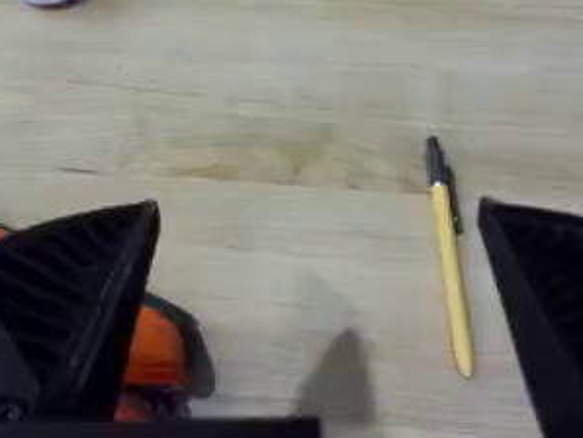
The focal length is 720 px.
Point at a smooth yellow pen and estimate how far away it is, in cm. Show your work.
Location: (447, 219)
Edge pixels: (435, 137), (468, 377)
Apparent span = sqrt((468 - 435)^2 + (377 - 137)^2) = 242 px
Actual span: about 14.6 cm
Distance = focal length * actual span / apparent span = 720 * 14.6 / 242 = 43.4 cm
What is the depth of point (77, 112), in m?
0.502
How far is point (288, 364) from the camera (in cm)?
41.2
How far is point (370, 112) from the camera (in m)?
0.474
